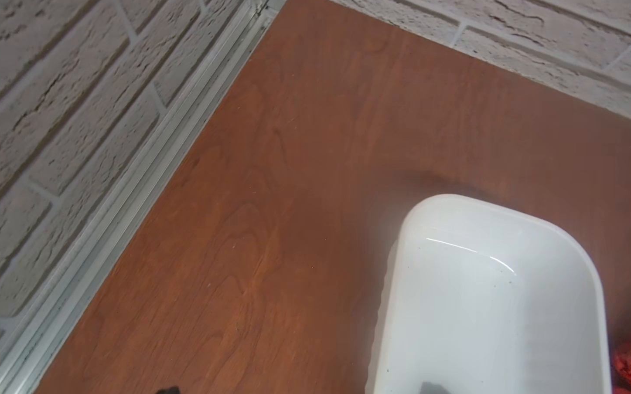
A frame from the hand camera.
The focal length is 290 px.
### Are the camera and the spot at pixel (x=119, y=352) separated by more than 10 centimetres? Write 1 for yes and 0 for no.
1

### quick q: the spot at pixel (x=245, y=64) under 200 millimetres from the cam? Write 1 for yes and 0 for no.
0

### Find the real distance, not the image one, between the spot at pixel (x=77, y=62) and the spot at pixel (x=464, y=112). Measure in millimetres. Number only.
417

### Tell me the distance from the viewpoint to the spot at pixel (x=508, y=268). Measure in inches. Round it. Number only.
12

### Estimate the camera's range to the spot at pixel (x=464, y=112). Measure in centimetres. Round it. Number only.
39

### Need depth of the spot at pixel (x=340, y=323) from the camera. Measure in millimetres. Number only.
268

